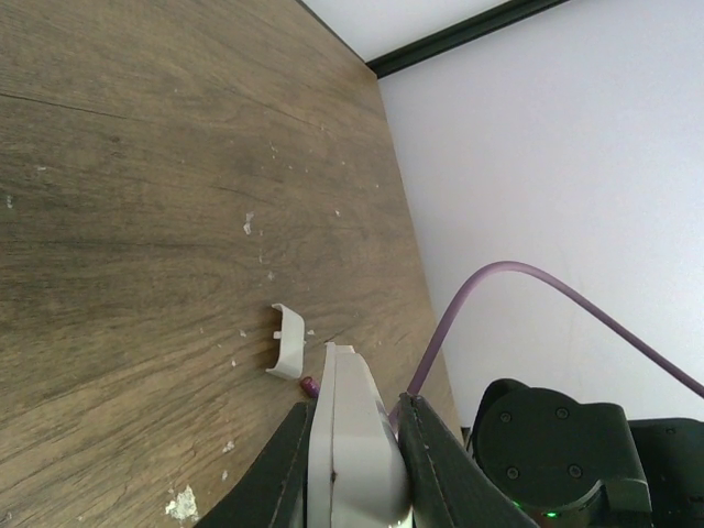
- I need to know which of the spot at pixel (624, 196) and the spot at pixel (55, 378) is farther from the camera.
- The spot at pixel (624, 196)
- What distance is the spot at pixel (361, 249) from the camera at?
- 54.4 centimetres
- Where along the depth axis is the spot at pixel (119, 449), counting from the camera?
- 20.5 centimetres
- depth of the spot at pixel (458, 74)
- 79.2 centimetres
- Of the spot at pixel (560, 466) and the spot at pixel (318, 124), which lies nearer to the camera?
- The spot at pixel (560, 466)
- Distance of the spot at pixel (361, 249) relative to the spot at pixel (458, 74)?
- 45.4 centimetres
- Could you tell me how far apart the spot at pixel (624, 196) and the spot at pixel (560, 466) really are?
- 66.1 centimetres
